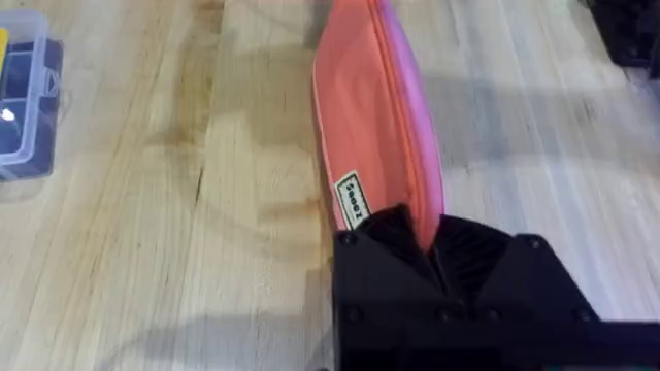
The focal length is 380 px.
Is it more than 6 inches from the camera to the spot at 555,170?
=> Yes.
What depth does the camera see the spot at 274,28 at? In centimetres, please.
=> 35.3 centimetres or so.
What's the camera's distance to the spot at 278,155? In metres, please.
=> Looks like 0.299 metres.
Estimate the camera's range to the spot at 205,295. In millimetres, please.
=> Approximately 251 millimetres.
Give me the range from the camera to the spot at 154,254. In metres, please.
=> Roughly 0.259 metres.
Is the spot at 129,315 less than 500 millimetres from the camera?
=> Yes.
